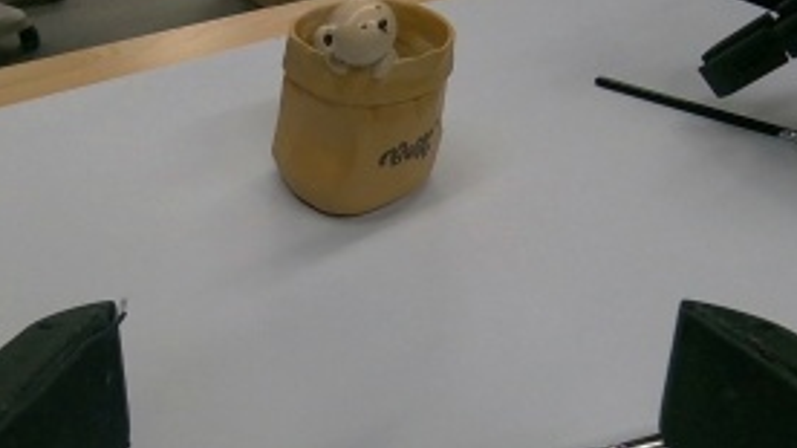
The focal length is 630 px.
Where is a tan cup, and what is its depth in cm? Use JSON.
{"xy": [356, 134], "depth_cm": 27.5}
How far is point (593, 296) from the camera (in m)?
0.277
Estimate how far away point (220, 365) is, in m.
0.242
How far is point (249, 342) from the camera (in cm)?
25.0
